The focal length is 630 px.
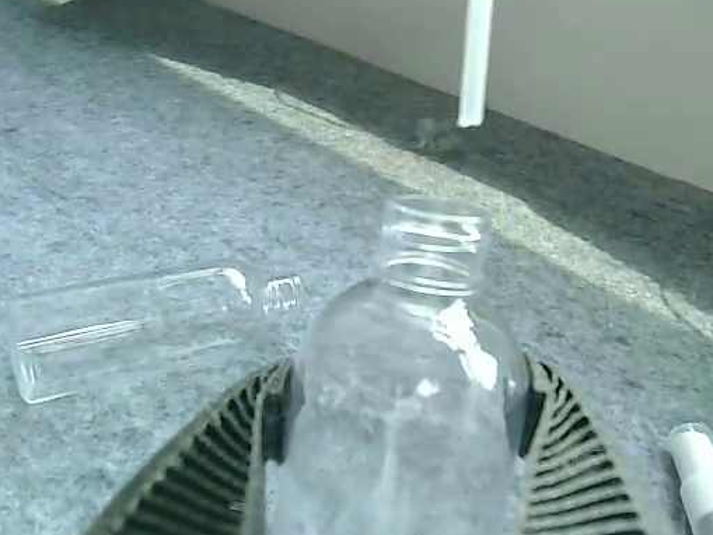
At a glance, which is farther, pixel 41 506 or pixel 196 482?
pixel 41 506

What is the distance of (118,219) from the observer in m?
0.34

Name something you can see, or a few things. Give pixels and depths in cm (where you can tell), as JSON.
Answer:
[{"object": "dip tube", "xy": [479, 16]}, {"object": "bottle", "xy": [402, 366], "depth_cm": 9.7}]

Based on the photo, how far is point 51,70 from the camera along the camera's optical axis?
476 mm

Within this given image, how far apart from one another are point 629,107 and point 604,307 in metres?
0.18

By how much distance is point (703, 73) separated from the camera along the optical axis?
388mm

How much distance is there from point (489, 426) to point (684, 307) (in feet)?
0.88

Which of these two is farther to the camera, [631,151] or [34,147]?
[631,151]

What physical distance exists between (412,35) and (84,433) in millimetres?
390

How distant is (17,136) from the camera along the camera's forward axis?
40.1 cm

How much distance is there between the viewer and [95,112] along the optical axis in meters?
0.43

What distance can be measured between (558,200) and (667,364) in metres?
0.14

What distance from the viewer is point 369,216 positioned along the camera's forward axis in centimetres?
36.5

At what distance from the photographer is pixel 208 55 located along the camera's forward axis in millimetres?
524

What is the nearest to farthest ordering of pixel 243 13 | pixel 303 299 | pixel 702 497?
pixel 702 497, pixel 303 299, pixel 243 13

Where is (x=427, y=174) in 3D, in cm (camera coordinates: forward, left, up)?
(40.6, -4.6, 6.0)

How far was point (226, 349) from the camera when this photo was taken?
0.913ft

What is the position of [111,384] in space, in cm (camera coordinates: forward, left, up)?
(26.0, 9.7, -4.6)
